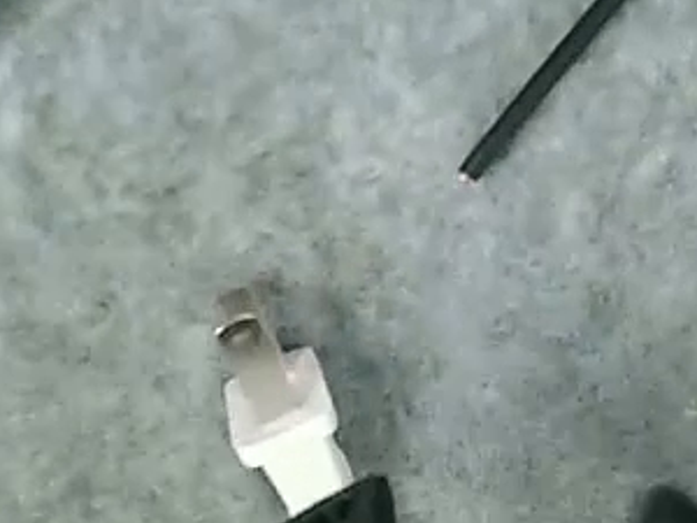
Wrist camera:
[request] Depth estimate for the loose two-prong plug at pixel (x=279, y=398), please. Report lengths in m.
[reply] 0.145
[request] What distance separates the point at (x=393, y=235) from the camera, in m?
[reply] 0.155
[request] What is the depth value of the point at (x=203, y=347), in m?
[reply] 0.160
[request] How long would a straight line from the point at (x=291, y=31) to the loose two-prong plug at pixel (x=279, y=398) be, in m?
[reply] 0.050
